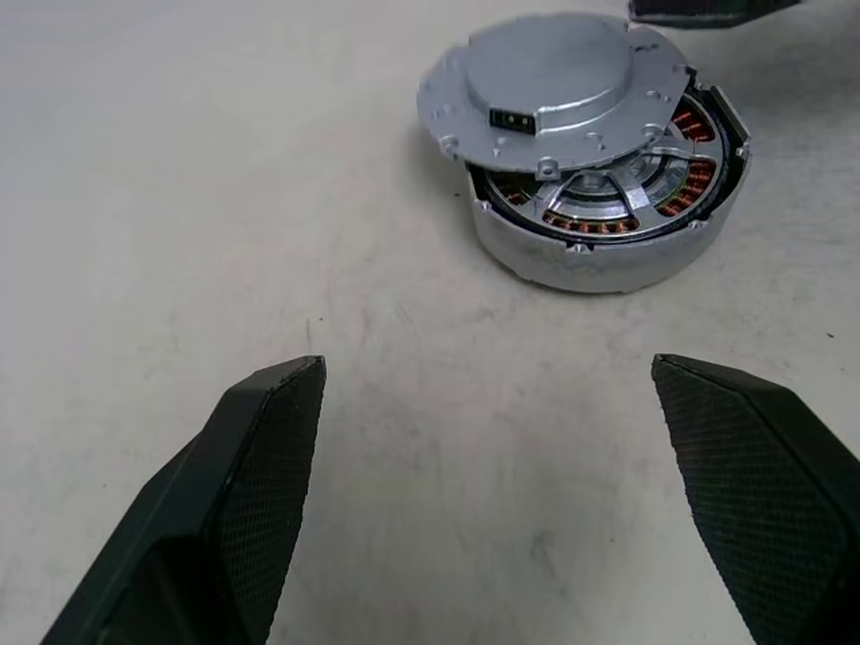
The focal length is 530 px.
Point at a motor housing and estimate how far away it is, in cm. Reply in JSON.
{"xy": [612, 257], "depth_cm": 15.0}
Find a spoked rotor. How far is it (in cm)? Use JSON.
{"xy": [612, 202], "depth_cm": 15.5}
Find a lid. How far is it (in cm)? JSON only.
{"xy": [551, 81], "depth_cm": 15.6}
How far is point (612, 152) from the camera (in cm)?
14.8
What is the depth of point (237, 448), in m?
0.066
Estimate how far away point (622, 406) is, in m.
0.149
